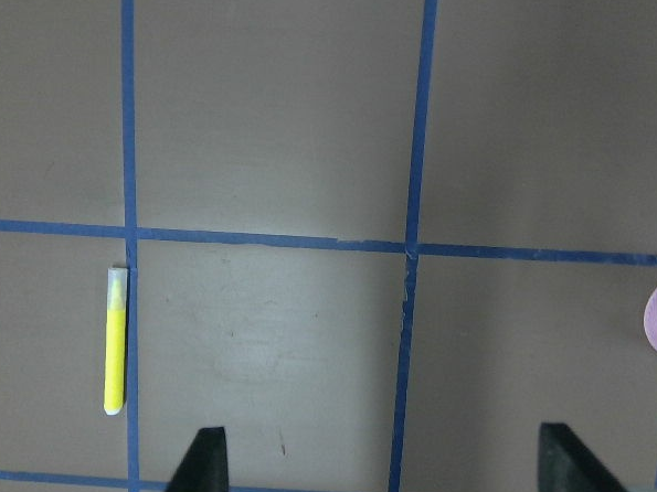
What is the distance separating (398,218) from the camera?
0.44 metres

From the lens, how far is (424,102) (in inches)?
16.65

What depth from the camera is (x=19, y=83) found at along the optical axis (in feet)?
1.40

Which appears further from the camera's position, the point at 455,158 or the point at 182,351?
the point at 182,351

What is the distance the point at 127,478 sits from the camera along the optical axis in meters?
0.49

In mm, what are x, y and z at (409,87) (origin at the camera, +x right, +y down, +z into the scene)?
(67, -131, 421)

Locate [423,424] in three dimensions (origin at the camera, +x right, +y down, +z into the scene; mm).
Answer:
(89, 167, 475)

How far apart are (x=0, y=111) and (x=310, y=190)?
0.874ft

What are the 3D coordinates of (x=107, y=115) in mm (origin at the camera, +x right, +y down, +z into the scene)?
(-184, -109, 431)

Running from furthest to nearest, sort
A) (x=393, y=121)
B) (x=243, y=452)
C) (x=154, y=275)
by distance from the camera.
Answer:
1. (x=243, y=452)
2. (x=154, y=275)
3. (x=393, y=121)

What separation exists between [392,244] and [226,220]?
145 mm

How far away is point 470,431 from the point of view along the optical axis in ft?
1.56

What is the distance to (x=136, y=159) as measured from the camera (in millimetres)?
437

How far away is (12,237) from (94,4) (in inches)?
8.23

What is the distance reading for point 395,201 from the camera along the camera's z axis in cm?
43.8

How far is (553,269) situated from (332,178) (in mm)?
210

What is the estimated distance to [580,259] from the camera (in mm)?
442

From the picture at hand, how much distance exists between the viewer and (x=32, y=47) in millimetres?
422

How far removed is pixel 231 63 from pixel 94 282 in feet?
0.74

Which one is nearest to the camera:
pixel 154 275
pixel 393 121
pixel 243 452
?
pixel 393 121

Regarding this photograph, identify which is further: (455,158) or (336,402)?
(336,402)

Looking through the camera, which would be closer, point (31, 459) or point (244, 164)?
point (244, 164)

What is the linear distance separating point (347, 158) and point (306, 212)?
0.06 metres
